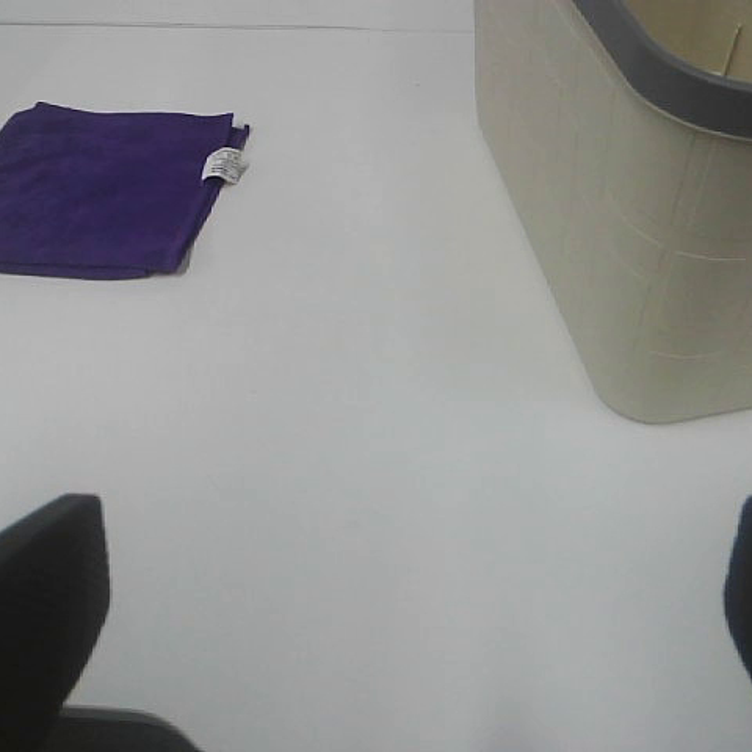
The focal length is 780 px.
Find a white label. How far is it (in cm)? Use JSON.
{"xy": [223, 163], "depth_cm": 57.5}
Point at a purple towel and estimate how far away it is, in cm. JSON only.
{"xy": [80, 195], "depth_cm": 55.8}
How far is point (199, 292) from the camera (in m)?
0.50
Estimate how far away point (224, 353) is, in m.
0.47
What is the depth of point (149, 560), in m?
0.39
